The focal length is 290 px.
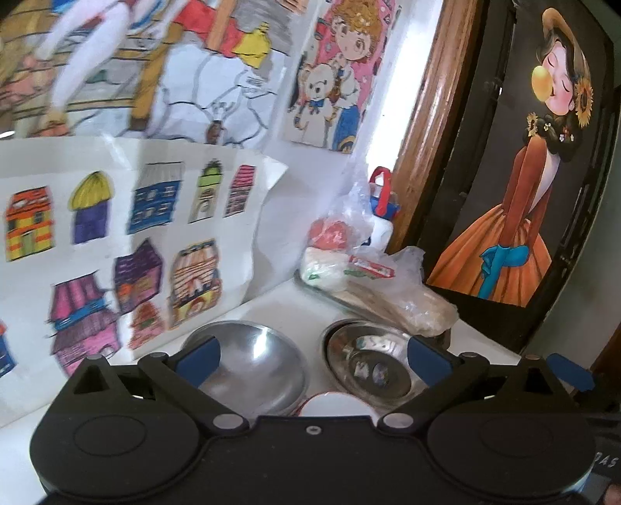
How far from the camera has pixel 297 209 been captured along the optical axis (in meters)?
0.453

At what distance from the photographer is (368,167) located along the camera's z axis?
571 millimetres

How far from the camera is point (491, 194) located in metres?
0.774

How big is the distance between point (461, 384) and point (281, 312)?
0.370 metres

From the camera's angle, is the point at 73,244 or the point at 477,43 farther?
the point at 477,43

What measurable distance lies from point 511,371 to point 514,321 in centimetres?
131.5

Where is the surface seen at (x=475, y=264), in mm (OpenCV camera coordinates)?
(562, -11, 893)

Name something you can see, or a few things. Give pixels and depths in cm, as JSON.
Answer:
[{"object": "dark poster panel", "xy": [524, 194], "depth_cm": 77.7}, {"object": "white red-rimmed dish", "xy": [334, 406], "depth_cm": 26.4}, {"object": "wall", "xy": [296, 188], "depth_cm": 42.3}, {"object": "steel bowl", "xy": [252, 365], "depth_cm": 29.2}, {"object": "metal tray", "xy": [349, 303], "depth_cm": 48.5}, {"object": "white bottle", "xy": [382, 225], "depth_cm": 54.8}]

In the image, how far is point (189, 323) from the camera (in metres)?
0.324

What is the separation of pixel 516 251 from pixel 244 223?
0.987m

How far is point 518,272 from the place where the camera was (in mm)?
929

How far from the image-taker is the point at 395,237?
0.629 meters

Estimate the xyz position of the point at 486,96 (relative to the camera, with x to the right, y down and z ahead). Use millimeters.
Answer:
(506, -501, 627)

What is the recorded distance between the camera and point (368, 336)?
0.400 meters

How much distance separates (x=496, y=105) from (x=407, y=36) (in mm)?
377

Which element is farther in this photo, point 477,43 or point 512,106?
point 512,106

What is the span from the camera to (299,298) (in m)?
0.477

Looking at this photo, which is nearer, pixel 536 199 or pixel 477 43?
pixel 477 43
